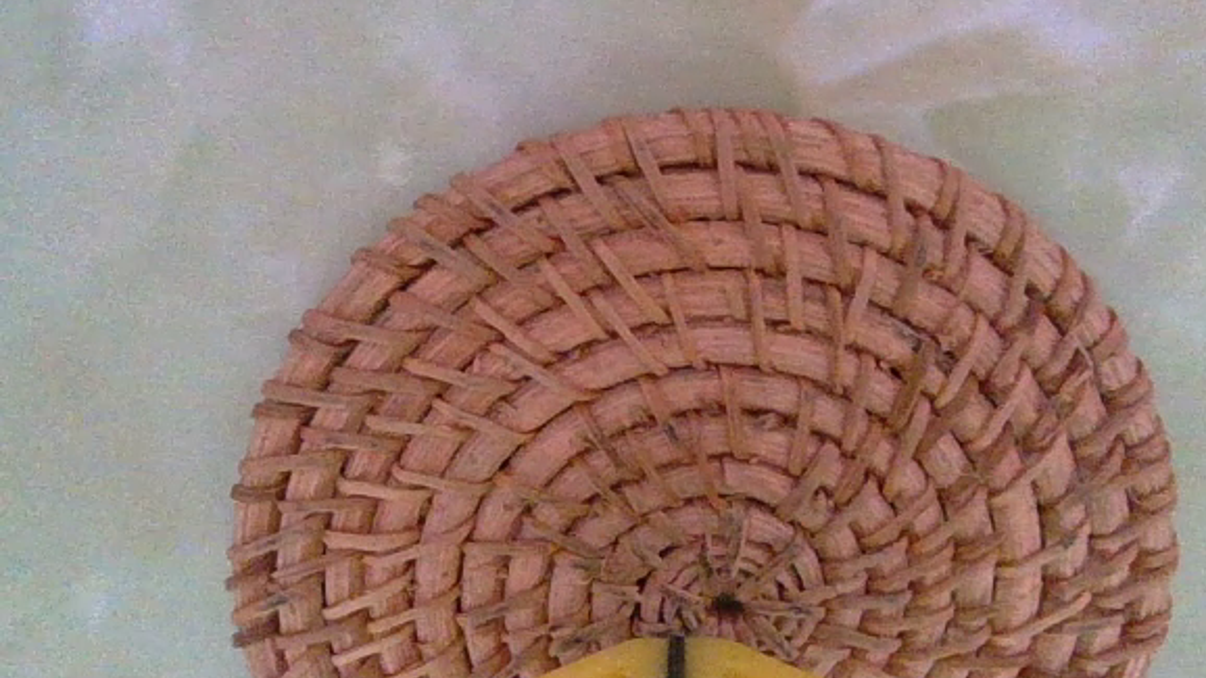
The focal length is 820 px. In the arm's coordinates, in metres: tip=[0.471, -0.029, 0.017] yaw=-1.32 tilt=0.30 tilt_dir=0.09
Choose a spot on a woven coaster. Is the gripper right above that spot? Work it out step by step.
Woven coaster: pixel (710, 418)
Spot straight below the gripper: (677, 631)
Gap right in the picture ≈ 0.003 m
Gap up in the picture ≈ 0.026 m
Picture right, in the arm's axes = (cos(yaw), sin(yaw)) = (cos(-1.32), sin(-1.32)) = (0.248, -0.969)
Picture up, in the arm's axes = (-sin(yaw), cos(yaw)) = (0.969, 0.248)
Move = gap right * picture right + gap up * picture up = 0.003 * (0.248, -0.969) + 0.026 * (0.969, 0.248) = (0.026, 0.004) m
New position = tip + move = (0.471, -0.029) + (0.026, 0.004) = (0.497, -0.025) m
Distance to move = sqrt(0.026^2 + 0.004^2) = 0.026 m
Lined up (within 0.02 m)? 0.026 >= 0.02, so no
